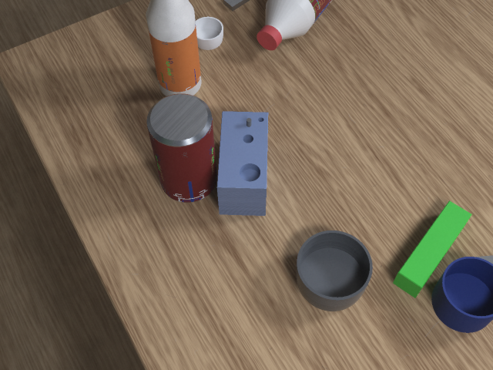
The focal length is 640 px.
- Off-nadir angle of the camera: 31 degrees
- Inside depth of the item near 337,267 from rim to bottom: 34mm
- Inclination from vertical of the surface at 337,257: 90 degrees
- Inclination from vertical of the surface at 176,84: 0 degrees
